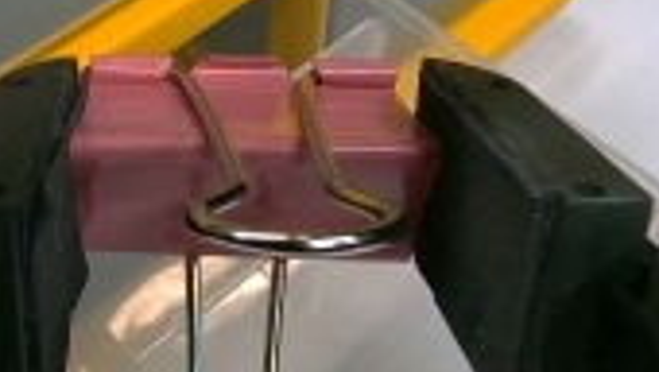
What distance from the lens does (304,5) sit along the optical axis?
188 mm

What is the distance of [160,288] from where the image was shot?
0.814ft

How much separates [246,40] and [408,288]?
0.335ft

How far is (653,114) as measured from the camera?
30.5cm

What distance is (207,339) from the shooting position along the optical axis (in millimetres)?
241

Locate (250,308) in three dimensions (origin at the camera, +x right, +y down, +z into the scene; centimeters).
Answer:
(-2.4, 3.5, 24.7)

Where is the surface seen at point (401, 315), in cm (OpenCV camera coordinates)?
(1.9, 3.7, 25.3)

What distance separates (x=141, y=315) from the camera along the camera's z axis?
24.3 centimetres

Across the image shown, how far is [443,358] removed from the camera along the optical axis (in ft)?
0.811

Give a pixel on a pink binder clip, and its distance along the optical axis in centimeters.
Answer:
(253, 153), 8.7 centimeters

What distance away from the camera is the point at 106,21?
0.148 m

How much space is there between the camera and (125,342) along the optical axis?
23.8cm
